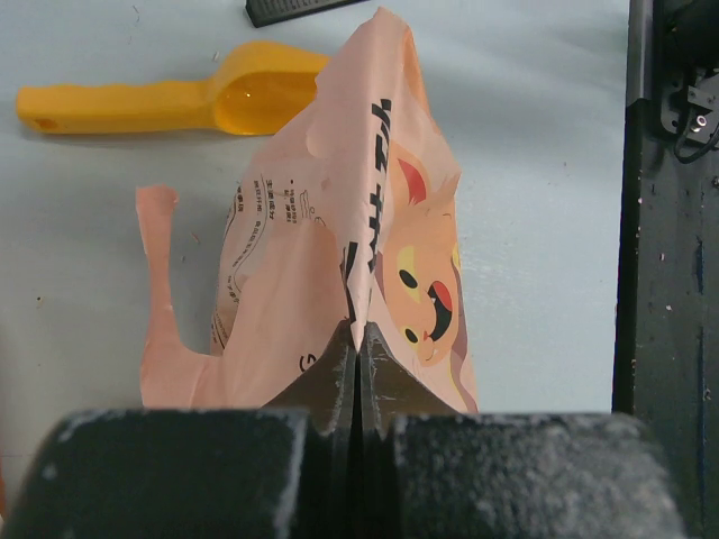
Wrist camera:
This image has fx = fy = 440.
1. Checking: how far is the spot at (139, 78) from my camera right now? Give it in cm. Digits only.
29.2
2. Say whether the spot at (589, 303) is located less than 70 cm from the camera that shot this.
yes
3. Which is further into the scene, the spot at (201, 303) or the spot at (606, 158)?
spot at (606, 158)
